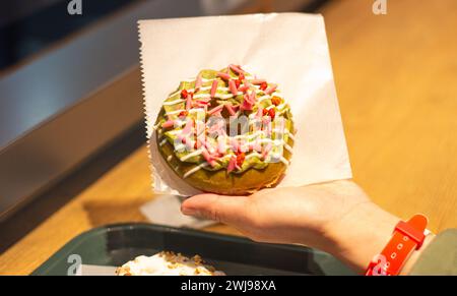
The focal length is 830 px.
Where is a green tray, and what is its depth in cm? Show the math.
Pixel: (190, 242)
Opposite edges: (50, 257), (351, 273)
Apparent span = √((351 - 50)² + (273 - 257)²) = 301 px
Real span ≈ 23.4 cm
Distance from the camera = focal length × real span / apparent span = 830 × 23.4 / 301 = 64.5 cm
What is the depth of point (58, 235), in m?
0.688
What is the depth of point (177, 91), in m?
0.621
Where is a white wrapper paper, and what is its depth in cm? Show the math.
Pixel: (261, 58)
Opposite edges: (139, 36), (340, 119)
Apparent span = √((340 - 139)² + (119 - 36)²) = 217 px
Real span ≈ 16.7 cm
Distance from the camera = focal length × real span / apparent span = 830 × 16.7 / 217 = 63.9 cm
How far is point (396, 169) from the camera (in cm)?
74.4
